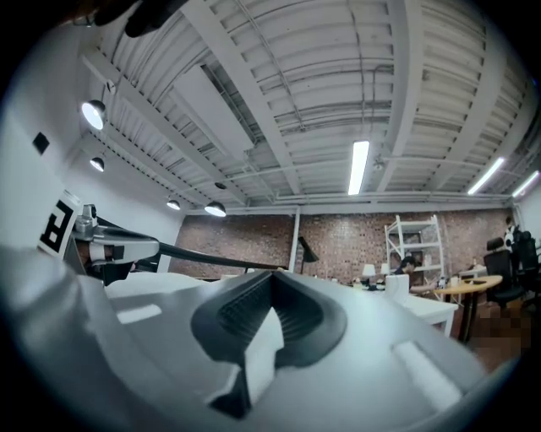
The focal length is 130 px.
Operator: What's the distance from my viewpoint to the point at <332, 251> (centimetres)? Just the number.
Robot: 267.2
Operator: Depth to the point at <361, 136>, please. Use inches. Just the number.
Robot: 65.4
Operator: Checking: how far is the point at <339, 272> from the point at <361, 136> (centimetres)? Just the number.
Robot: 267.1
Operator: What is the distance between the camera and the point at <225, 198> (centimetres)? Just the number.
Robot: 476.4
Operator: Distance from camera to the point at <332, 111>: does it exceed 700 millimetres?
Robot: Yep
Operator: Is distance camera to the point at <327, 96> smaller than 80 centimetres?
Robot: Nope
